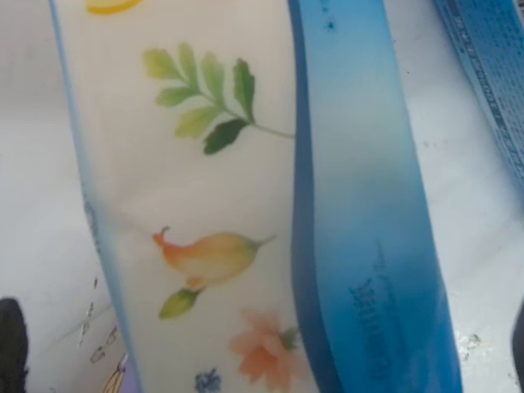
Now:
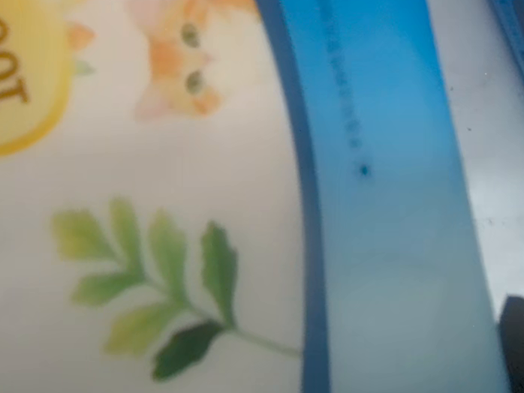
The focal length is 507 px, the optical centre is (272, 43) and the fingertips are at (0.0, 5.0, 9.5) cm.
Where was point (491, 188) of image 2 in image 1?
[425, 116]
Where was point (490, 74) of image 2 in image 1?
[423, 30]
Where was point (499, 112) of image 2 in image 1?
[431, 58]
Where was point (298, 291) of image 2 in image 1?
[291, 99]
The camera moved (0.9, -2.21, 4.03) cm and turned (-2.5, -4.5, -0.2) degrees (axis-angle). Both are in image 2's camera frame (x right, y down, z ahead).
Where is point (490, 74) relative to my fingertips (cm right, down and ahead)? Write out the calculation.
Same point in image 1: (423, 30)
Lens distortion: small
Without the rotation = (423, 30) rotated by (2.5, 4.5, 0.2) degrees = (468, 8)
Parallax in y = 8 - 74 = -66 px
Pixels from centre = 8 - 43 = -35 px
Depth = (focal length * move down - pixels from centre * move ahead) / parallax = (507 * (-2.21) - (-35) * 4.03) / (-66) = (-1120.47 - (-141.05)) / (-66) = -979.42 / (-66) = 14.8 cm
Right of the camera = (x - centre x) * depth / focal length = (490 - 272) * 14.8 / 507 = 6.4 cm
Down from the camera = (y - centre y) * depth / focal length = (74 - 43) * 14.8 / 507 = 0.9 cm
Offset = (right, down, depth) - fingertips = (6.4, 0.9, 14.8) - (0.0, 5.0, 9.5) = (6.4, -4.1, 5.3) cm
Would closing now pinch that exact spot? no
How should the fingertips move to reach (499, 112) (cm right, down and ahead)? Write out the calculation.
Same point in image 1: (431, 58)
Lens distortion: small
Without the rotation = (431, 58) rotated by (2.5, 4.5, 0.2) degrees = (476, 37)
Parallax in y = 37 - 112 = -75 px
Pixels from centre = 37 - 43 = -6 px
Depth = (focal length * move down - pixels from centre * move ahead) / parallax = (507 * (-2.21) - (-6) * 4.03) / (-75) = (-1120.47 - (-24.18)) / (-75) = -1096.29 / (-75) = 14.6 cm
Right of the camera = (x - centre x) * depth / focal length = (499 - 272) * 14.6 / 507 = 6.5 cm
Down from the camera = (y - centre y) * depth / focal length = (112 - 43) * 14.6 / 507 = 2.0 cm
Offset = (right, down, depth) - fingertips = (6.5, 2.0, 14.6) - (0.0, 5.0, 9.5) = (6.5, -3.0, 5.1) cm
Would closing now pinch that exact spot? no
